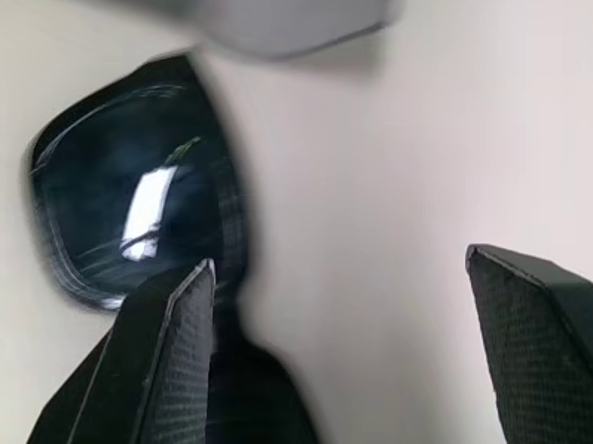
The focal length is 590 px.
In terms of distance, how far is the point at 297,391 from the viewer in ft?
0.483

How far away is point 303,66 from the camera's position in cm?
19.0

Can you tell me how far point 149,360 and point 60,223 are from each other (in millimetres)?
77

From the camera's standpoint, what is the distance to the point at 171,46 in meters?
0.164

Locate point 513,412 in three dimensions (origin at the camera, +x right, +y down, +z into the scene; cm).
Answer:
(3.2, 2.8, 8.6)

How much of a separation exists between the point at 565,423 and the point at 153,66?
0.131 meters

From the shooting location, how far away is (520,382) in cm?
8.2

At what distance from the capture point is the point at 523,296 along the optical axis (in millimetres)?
80

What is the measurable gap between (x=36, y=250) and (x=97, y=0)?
69 mm

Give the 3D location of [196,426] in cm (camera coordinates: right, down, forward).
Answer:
(-1.4, 2.8, 8.0)

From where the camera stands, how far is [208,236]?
0.480 feet

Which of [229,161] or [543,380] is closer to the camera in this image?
[543,380]

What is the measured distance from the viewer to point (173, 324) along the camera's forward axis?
0.243 feet

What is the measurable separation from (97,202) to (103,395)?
0.081m

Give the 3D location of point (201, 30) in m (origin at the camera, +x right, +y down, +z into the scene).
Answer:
(-0.028, -0.056, 0.173)

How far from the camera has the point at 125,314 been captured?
2.95 inches

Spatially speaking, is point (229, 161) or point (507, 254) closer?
point (507, 254)

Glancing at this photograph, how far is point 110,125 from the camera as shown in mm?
144

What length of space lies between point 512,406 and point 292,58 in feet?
0.439

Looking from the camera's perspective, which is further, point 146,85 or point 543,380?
point 146,85

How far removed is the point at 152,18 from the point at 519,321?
0.425 ft
